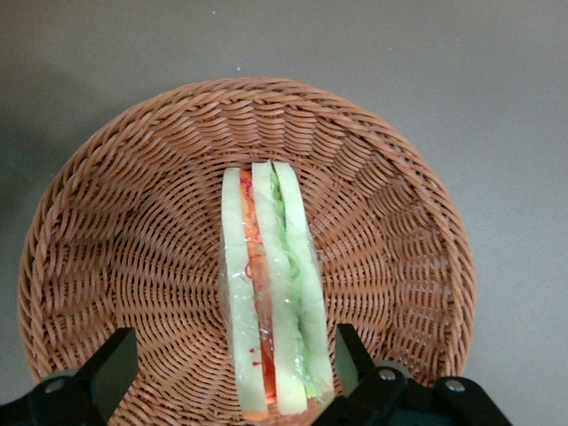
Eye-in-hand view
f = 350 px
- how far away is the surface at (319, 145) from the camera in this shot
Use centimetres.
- Around 23 cm.
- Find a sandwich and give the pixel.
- (269, 293)
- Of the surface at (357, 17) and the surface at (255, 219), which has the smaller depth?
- The surface at (255, 219) is in front.
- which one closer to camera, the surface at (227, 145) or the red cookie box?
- I can't spot any red cookie box.
